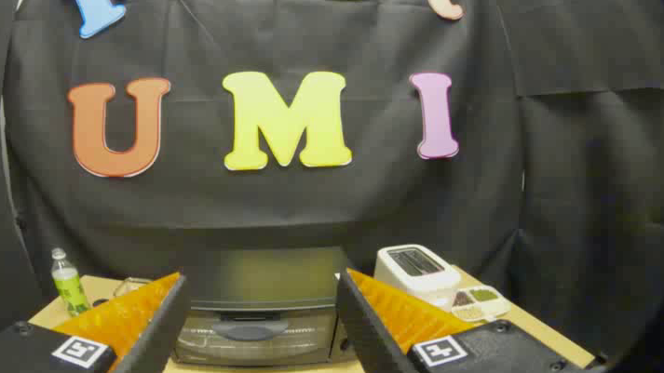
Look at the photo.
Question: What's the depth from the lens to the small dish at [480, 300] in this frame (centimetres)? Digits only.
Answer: 61.3

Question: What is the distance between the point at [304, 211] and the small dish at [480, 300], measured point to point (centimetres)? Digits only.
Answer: 54.5

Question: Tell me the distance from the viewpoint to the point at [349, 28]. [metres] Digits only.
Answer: 0.817

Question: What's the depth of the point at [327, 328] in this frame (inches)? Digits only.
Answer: 16.2

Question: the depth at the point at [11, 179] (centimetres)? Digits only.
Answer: 50.9

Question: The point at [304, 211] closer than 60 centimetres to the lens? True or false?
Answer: false

